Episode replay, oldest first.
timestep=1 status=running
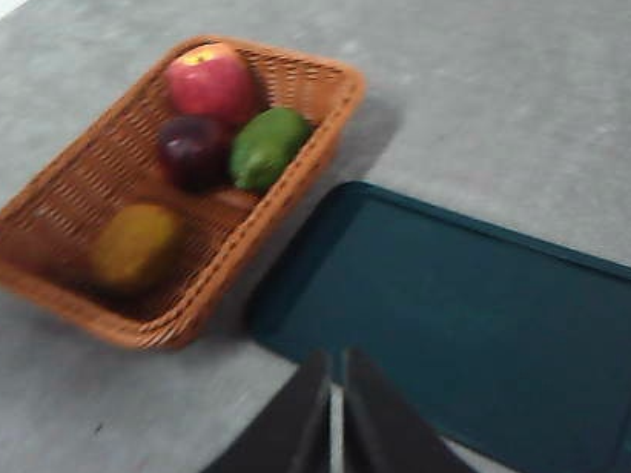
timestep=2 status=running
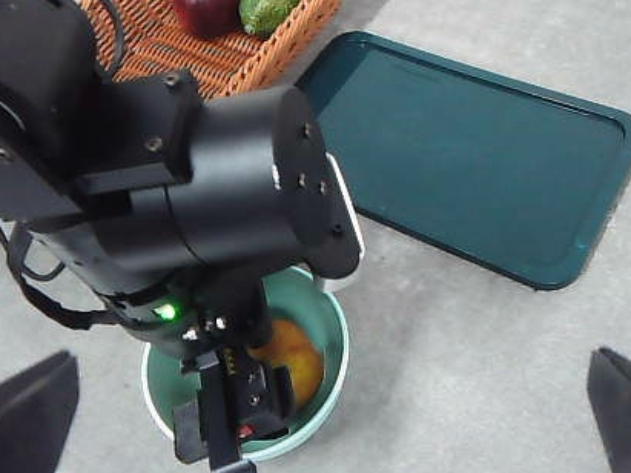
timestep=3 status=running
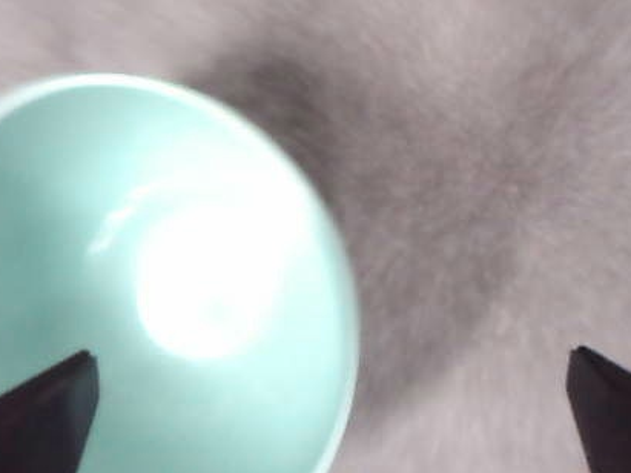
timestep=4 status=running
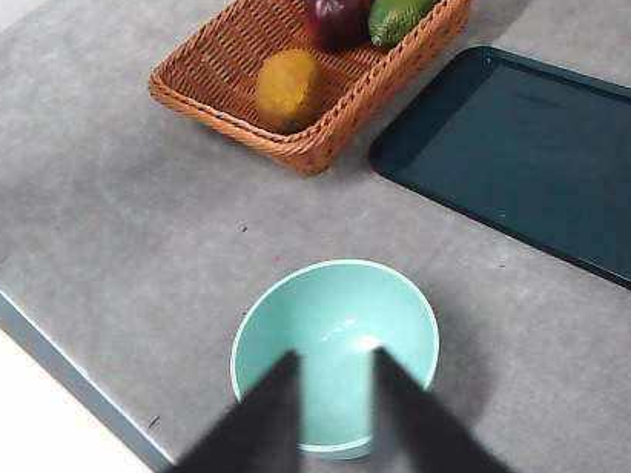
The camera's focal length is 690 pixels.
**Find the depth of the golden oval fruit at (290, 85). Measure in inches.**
21.5 inches.

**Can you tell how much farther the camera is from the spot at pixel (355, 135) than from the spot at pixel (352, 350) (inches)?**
4.9 inches.

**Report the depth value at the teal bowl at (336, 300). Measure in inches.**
17.4 inches.

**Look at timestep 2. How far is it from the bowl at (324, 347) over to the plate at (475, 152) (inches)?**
7.8 inches.

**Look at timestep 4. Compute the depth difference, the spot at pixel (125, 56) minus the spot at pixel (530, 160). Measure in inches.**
8.7 inches.

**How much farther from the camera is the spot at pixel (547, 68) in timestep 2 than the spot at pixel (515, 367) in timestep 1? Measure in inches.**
4.4 inches.

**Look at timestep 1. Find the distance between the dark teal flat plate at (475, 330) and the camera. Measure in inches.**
18.1 inches.

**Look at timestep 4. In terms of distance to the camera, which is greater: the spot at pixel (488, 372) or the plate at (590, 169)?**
The plate at (590, 169).

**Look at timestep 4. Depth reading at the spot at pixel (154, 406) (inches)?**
18.2 inches.

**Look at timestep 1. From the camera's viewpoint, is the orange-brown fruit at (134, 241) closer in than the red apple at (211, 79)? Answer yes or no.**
Yes.

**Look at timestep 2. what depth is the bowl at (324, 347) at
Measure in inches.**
16.4 inches.

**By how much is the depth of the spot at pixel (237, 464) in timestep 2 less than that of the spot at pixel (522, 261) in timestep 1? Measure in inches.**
7.2 inches.

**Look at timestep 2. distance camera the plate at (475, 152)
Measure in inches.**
20.2 inches.

